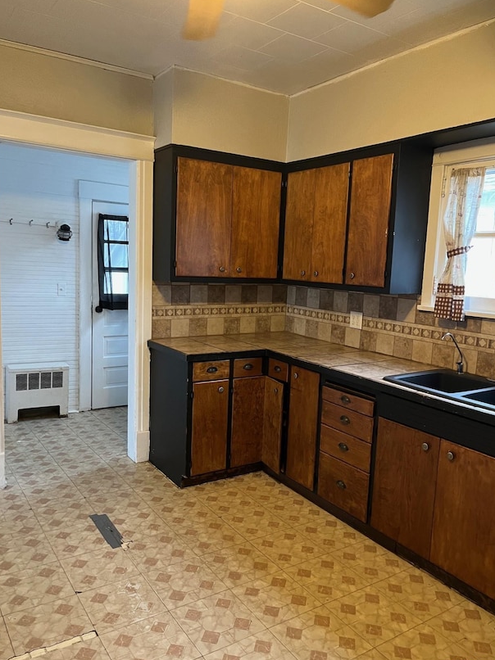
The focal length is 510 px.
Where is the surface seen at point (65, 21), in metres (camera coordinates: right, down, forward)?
(-0.96, -1.63, 2.69)

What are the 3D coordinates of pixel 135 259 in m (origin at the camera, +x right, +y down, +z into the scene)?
(-0.79, -0.50, 3.60)

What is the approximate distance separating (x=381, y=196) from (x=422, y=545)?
6.28 feet

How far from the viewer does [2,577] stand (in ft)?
7.69

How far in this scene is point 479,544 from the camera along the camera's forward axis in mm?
2230

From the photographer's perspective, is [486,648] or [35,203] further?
[35,203]

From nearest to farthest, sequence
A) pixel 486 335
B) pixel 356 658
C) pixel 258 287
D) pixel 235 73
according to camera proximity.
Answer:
pixel 356 658 < pixel 486 335 < pixel 235 73 < pixel 258 287

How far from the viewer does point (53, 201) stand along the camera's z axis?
180 inches

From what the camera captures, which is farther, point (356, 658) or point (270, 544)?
point (270, 544)

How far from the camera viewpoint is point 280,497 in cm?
325

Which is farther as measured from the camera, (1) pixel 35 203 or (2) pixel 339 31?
(1) pixel 35 203

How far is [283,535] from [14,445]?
233 cm

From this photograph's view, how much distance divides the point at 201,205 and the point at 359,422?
1766mm

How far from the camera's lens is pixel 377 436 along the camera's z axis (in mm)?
2713

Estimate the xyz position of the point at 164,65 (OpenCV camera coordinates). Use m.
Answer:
(-0.54, -1.70, 3.29)

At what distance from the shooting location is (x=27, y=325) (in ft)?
15.0

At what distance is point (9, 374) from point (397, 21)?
3851 millimetres

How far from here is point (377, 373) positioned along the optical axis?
2832mm

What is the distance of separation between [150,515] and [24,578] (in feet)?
2.52

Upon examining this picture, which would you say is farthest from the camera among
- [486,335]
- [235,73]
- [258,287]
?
[258,287]

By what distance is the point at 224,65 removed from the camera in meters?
3.24

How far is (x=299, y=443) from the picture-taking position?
3278 mm

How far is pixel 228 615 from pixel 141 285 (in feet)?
7.23
